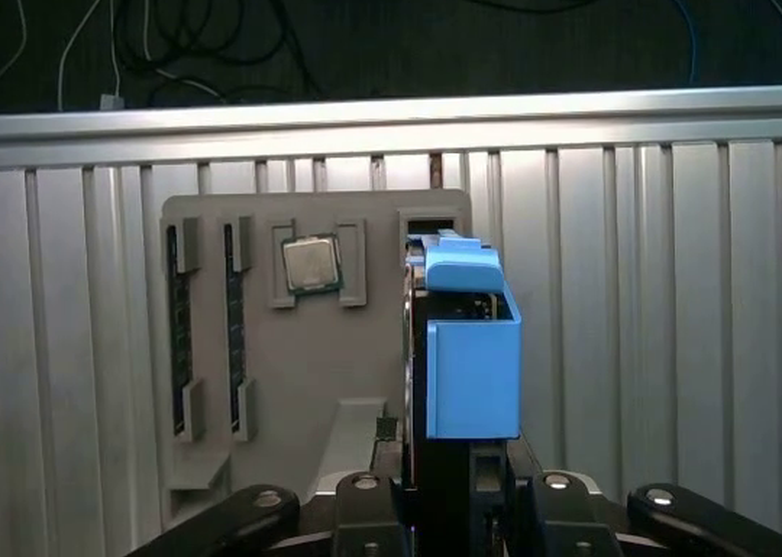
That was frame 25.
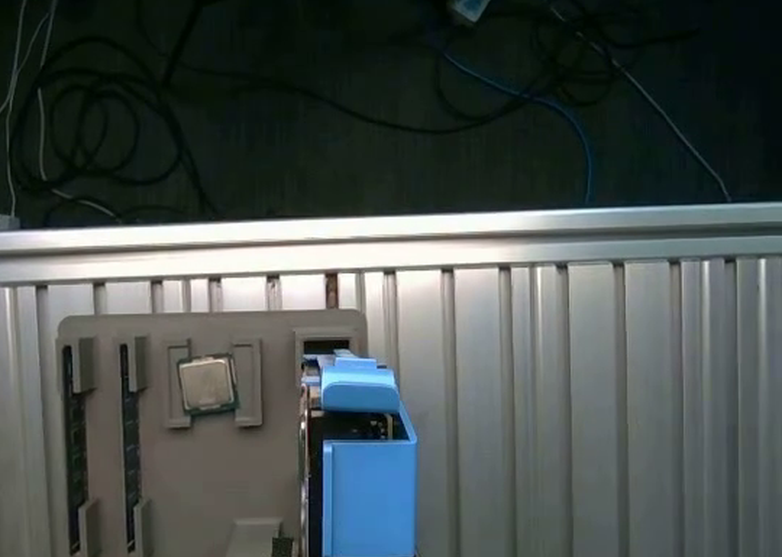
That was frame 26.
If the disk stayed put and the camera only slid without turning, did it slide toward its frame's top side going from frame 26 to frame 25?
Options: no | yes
no
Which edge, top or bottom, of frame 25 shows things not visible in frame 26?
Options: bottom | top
bottom
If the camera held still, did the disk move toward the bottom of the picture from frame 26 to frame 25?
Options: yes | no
no
